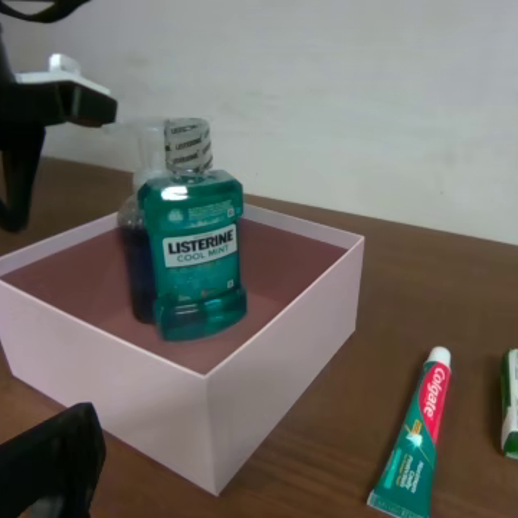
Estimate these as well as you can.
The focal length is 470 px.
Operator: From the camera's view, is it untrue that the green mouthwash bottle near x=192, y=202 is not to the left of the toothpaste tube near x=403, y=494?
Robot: Yes.
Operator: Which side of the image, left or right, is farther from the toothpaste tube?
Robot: Left.
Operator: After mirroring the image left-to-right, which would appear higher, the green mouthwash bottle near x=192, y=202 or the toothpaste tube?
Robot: The green mouthwash bottle.
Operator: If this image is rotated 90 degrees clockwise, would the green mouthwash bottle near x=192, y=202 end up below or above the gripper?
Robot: Above.
